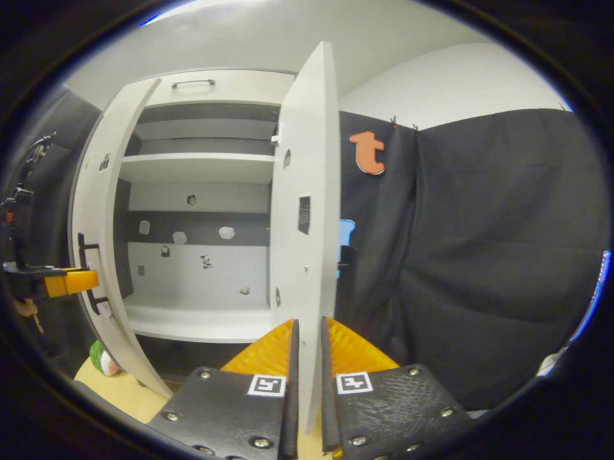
From where this photo was taken, how far away is the white shoe cabinet at 196,167 (mm)? No need to be exact.
431 mm or so.
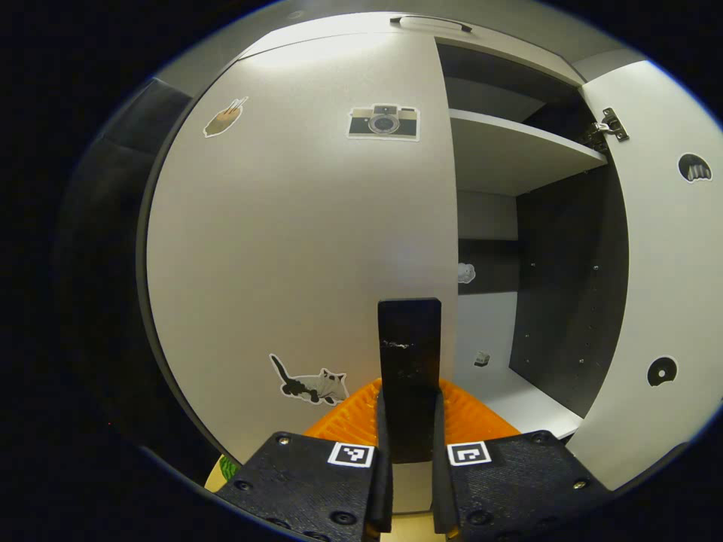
From where this photo was taken, how far away is the black handle at 410,354 (mm)? No need to be exact.
105 mm or so.
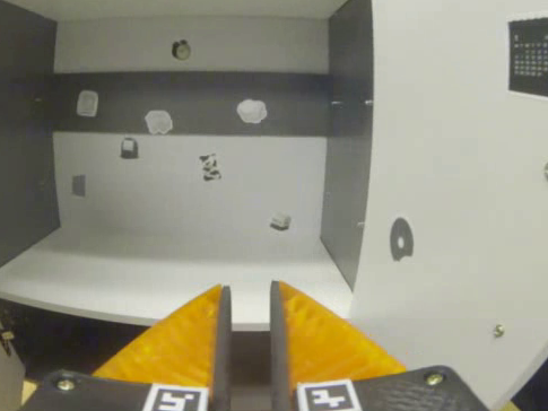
From where this photo was taken, how far away is the bottom shelf at 153,281 (mm)? No need to be exact.
497 mm or so.
